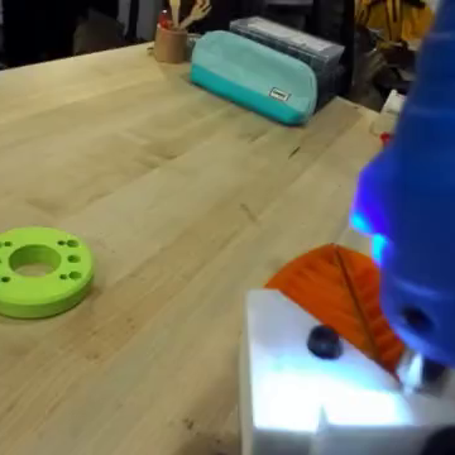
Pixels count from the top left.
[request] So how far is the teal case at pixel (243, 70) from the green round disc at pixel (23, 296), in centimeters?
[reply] around 51.2 cm
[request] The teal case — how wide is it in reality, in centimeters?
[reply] around 9.4 cm
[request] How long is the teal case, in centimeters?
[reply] around 20.9 cm
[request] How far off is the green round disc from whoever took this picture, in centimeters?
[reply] around 31.8 cm
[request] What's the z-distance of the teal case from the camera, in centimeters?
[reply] around 70.4 cm
